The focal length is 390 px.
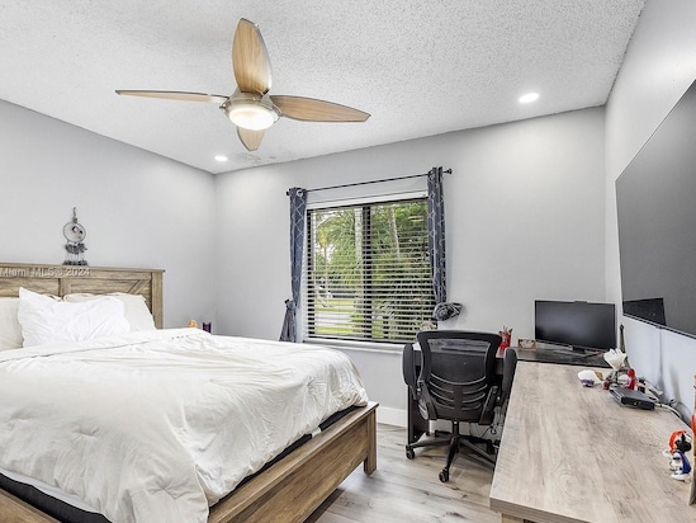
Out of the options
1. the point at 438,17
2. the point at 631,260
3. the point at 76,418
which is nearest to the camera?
the point at 76,418

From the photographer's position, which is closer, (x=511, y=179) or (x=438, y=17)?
(x=438, y=17)

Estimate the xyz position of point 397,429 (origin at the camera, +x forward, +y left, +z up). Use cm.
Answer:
(358, -45, -154)

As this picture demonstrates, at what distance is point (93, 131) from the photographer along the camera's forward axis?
136 inches

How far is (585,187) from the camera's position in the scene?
3160 mm

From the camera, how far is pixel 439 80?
8.98 ft

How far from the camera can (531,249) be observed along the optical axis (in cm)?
330

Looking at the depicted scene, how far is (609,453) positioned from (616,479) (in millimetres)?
165

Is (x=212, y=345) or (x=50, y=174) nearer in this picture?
(x=212, y=345)

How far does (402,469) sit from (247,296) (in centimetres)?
259

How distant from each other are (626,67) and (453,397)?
7.49 ft

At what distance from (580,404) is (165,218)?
13.1 feet

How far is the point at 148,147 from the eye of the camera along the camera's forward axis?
3.90 metres

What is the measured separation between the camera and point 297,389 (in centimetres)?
198

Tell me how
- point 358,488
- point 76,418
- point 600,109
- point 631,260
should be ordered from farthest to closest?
point 600,109
point 358,488
point 631,260
point 76,418

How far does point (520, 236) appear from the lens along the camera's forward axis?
11.0 feet

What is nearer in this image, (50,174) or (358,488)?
(358,488)

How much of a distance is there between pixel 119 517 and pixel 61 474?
1.15ft

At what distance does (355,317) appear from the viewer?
13.3 ft

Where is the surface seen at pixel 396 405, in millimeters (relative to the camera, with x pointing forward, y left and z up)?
(3717, -452, -1370)

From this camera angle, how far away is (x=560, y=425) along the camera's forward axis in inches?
53.0

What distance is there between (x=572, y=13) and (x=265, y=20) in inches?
62.2

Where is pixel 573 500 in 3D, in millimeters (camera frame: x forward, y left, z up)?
(878, -500, -532)
